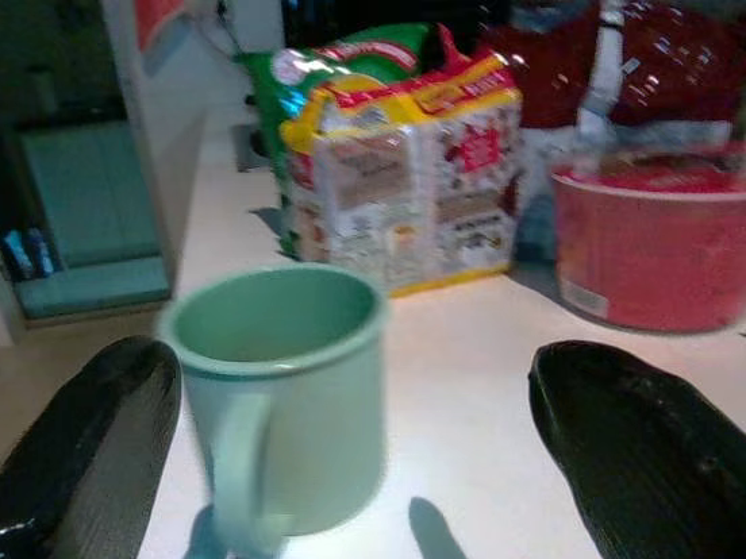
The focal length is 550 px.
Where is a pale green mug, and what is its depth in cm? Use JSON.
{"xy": [280, 392], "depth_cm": 16.6}
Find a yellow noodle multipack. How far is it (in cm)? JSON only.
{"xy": [408, 168], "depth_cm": 32.0}
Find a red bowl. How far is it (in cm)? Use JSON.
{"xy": [652, 243], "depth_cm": 26.8}
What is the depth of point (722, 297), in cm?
27.2
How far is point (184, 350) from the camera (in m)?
0.17
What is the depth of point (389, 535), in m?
0.19
